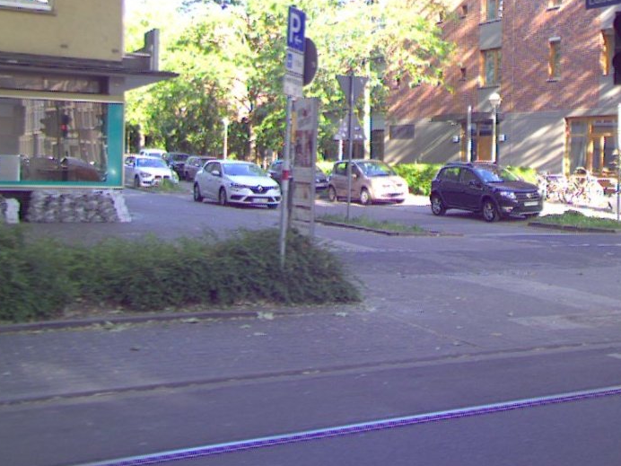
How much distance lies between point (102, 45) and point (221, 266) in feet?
37.4

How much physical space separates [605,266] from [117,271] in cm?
738

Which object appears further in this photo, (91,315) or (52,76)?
(52,76)

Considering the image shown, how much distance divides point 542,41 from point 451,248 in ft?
83.6

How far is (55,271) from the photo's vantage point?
28.4 feet

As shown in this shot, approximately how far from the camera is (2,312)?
25.5ft

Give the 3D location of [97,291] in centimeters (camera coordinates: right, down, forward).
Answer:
(-199, 52, 853)

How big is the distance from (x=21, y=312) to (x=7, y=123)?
1621 centimetres

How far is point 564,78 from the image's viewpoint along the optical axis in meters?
36.2

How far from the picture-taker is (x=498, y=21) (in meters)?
40.1

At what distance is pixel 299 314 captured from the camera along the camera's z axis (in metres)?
8.46

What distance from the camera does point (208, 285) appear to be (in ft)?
29.1

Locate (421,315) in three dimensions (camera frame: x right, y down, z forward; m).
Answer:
(1.06, 0.75, 8.38)

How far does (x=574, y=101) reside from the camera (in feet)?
117

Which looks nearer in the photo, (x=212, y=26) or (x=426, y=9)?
(x=426, y=9)

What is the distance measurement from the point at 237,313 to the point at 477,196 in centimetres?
1788

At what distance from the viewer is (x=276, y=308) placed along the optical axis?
28.1ft

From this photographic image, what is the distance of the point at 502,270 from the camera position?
11.9 metres

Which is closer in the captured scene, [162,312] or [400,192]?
[162,312]

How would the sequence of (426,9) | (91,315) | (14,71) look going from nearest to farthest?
1. (91,315)
2. (14,71)
3. (426,9)

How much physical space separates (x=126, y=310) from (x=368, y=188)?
77.9 feet

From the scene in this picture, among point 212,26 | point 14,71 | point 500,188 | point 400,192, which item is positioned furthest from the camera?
point 212,26

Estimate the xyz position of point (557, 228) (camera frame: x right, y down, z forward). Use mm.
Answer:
(5488, -87, 19306)
